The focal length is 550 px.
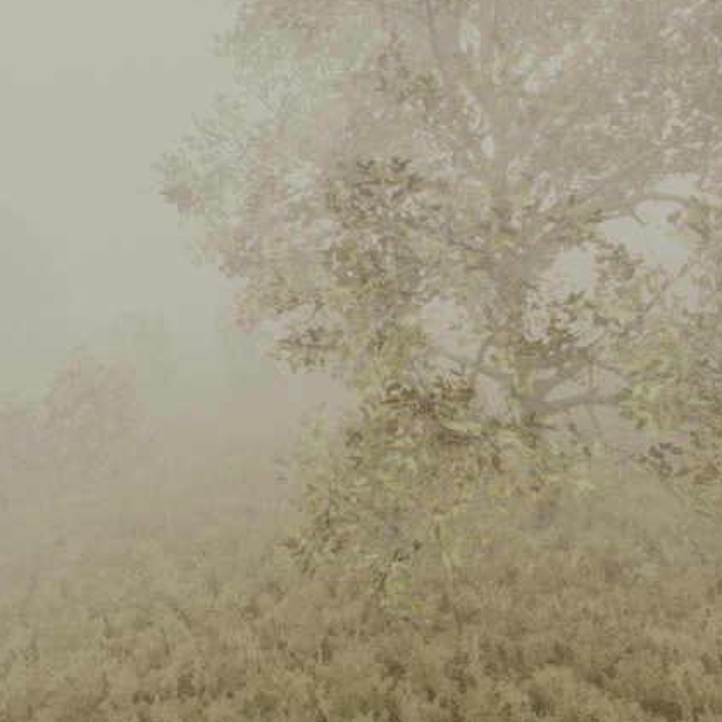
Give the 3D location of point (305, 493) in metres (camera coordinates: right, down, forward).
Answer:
(-0.77, 1.69, 7.37)

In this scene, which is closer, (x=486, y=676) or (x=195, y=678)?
(x=486, y=676)

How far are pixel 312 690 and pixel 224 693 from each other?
1.32 m

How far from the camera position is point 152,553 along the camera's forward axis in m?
11.2

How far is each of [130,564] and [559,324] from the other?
22.1 meters

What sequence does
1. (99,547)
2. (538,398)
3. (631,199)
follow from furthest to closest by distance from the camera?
(99,547) → (538,398) → (631,199)

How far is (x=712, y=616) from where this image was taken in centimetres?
824

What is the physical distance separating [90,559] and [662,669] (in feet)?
35.1

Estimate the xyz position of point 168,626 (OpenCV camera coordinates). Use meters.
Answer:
(-3.28, 4.39, 9.41)

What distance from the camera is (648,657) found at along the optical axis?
790cm

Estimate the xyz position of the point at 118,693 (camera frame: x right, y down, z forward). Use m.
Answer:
(-3.55, 4.74, 8.12)

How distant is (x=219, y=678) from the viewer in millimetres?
8437

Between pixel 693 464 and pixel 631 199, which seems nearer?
pixel 631 199

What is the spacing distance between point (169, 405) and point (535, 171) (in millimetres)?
19365

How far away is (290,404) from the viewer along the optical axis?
21.3 meters

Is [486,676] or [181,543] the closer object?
[486,676]

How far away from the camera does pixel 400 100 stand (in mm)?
6529

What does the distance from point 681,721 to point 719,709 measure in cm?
49

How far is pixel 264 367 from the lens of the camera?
22703 mm

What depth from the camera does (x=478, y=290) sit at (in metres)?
8.09

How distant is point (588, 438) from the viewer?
9682 millimetres

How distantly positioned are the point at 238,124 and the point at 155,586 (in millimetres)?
8920

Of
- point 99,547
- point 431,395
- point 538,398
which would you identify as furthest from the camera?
point 99,547
